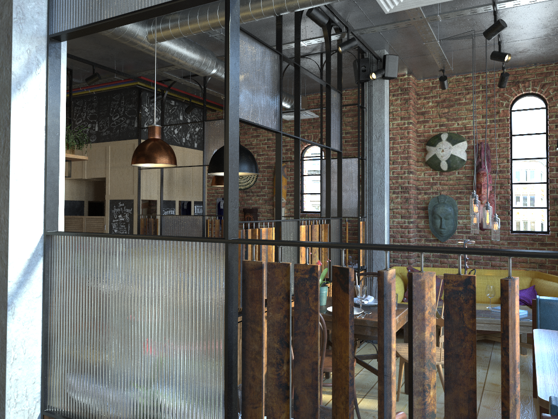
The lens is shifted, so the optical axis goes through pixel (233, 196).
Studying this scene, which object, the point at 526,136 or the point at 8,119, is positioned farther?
the point at 526,136

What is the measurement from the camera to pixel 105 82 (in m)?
6.39

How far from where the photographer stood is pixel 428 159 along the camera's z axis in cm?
651

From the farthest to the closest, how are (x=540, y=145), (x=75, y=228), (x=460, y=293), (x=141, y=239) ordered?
1. (x=75, y=228)
2. (x=540, y=145)
3. (x=141, y=239)
4. (x=460, y=293)

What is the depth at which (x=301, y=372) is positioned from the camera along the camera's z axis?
114 cm

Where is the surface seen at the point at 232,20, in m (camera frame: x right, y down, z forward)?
(0.00, -0.46, 1.26)

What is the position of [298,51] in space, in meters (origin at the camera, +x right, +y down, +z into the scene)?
(0.53, -1.20, 3.93)

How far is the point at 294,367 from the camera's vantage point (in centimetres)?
115

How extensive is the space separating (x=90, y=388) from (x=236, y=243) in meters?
0.72

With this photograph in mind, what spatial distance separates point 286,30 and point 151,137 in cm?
202

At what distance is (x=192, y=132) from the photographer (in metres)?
8.16

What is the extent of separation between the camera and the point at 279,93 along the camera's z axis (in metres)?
3.62

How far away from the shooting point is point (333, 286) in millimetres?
1119

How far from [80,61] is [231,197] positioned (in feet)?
15.5

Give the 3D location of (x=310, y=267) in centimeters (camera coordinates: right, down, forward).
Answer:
(18, 17, 114)

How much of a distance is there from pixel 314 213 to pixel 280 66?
13.7 feet

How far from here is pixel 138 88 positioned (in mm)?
7030

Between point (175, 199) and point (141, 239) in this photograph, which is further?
point (175, 199)

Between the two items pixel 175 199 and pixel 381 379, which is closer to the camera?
pixel 381 379

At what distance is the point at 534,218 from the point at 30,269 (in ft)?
20.7

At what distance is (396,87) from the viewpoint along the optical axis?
6482mm

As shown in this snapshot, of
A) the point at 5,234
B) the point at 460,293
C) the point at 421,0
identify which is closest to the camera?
the point at 460,293

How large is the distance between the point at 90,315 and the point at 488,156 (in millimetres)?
6013
